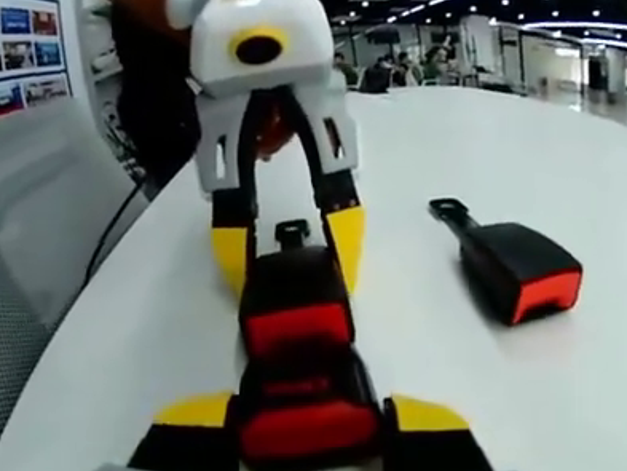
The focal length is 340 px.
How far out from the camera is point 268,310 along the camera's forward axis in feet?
0.45

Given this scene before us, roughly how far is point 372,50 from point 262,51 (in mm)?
6265

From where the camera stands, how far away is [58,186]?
0.27m

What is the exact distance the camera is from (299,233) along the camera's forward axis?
0.830 feet

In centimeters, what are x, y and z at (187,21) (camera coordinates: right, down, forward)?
(-6.2, -10.9, 13.7)

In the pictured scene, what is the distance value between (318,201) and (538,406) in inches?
6.03

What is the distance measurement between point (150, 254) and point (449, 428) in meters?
0.27

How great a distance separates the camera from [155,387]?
0.14 metres

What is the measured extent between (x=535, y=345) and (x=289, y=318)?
0.392ft

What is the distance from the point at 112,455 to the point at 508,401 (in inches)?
6.70

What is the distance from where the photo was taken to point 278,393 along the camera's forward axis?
0.344 ft

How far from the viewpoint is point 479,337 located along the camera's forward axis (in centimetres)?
14.5

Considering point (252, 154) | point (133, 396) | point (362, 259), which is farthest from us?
point (362, 259)

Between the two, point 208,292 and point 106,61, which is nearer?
point 208,292

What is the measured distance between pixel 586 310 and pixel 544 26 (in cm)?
667.7

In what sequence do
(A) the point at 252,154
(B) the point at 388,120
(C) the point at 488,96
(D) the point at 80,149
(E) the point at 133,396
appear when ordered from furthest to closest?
1. (C) the point at 488,96
2. (B) the point at 388,120
3. (D) the point at 80,149
4. (A) the point at 252,154
5. (E) the point at 133,396

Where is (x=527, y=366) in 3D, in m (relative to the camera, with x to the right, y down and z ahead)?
(0.098, 0.058, 0.123)

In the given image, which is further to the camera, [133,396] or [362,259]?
[362,259]

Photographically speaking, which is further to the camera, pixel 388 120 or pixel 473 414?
pixel 388 120

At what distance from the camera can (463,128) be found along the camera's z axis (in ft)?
1.82

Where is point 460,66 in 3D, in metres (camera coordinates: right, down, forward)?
(2.448, -2.832, 4.738)

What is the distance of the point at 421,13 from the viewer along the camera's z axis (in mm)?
5011

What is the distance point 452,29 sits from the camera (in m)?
4.87
